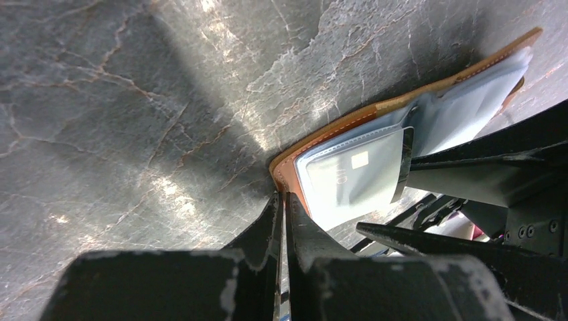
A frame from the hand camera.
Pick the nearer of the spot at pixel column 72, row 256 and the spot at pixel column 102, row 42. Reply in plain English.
Between the spot at pixel column 72, row 256 and the spot at pixel column 102, row 42, the one that comes first in depth is the spot at pixel column 102, row 42.

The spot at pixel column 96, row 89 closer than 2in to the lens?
no

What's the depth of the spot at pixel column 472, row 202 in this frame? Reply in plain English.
The spot at pixel column 472, row 202 sits 15.2in from the camera.

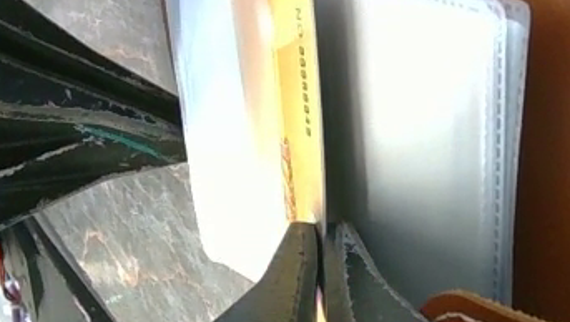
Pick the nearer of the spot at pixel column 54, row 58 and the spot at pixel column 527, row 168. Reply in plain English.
Between the spot at pixel column 54, row 58 and the spot at pixel column 527, row 168, the one that comes first in depth is the spot at pixel column 527, row 168.

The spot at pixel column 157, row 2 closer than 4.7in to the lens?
no

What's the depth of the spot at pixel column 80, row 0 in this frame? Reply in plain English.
The spot at pixel column 80, row 0 sits 11.5in from the camera.

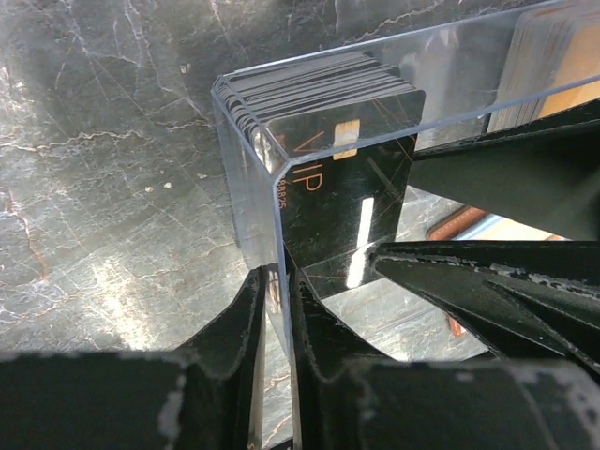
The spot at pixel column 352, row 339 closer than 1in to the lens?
no

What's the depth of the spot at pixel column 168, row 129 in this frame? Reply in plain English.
The spot at pixel column 168, row 129 sits 5.6in from the camera.

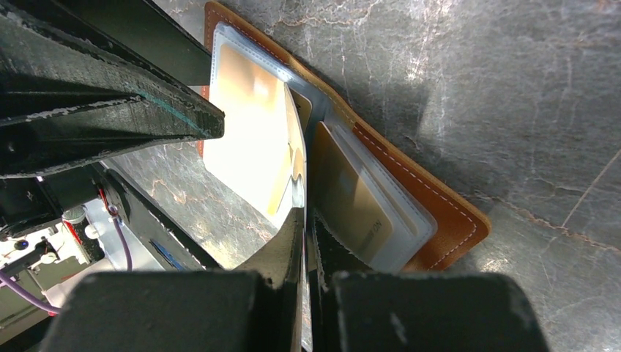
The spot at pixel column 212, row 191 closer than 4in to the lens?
no

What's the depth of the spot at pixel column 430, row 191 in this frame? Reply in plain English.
The spot at pixel column 430, row 191 sits 4.5in from the camera.

